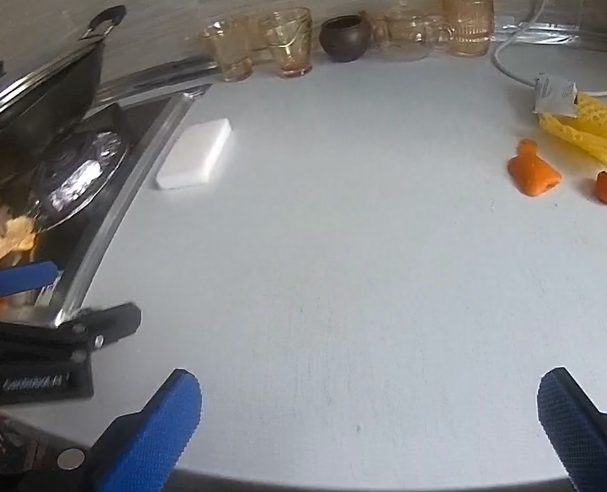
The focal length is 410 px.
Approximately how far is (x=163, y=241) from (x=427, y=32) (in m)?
0.426

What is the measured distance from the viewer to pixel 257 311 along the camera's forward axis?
30.7 cm

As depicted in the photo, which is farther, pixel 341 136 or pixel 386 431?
pixel 341 136

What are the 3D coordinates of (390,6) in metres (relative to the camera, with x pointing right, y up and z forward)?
(0.115, 0.357, 0.524)

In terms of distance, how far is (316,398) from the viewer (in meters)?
0.251

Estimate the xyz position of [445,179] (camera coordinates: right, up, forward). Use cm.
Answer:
(12.6, 6.1, 34.9)

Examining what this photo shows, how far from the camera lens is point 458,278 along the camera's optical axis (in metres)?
0.280

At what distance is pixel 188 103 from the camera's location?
0.583 meters

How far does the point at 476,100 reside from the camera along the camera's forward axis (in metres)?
0.423

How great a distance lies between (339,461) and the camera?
0.220 metres

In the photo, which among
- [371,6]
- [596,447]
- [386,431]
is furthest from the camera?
[371,6]

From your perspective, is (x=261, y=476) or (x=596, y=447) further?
(x=261, y=476)

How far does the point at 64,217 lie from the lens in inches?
18.18

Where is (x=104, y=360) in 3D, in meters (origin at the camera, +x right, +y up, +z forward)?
(-0.174, -0.095, 0.314)

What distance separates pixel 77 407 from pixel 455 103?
1.613ft

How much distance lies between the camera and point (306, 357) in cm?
27.2

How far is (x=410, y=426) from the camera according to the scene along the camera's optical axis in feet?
0.731

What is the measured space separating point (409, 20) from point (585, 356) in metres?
0.464

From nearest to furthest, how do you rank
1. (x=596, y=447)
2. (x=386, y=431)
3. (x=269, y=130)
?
1. (x=596, y=447)
2. (x=386, y=431)
3. (x=269, y=130)

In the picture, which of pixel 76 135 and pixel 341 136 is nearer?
pixel 341 136

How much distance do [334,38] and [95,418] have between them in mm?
528

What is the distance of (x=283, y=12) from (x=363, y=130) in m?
0.240

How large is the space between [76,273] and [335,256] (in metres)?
0.274
